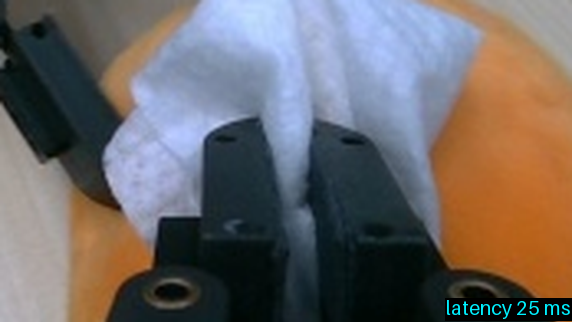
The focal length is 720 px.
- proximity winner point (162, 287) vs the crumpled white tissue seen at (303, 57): Point (162, 287).
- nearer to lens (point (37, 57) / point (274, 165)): Point (274, 165).
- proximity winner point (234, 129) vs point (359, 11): Point (234, 129).
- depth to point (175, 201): 11 centimetres.
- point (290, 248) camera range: 9 centimetres.
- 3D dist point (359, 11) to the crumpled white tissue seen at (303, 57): 2 centimetres.
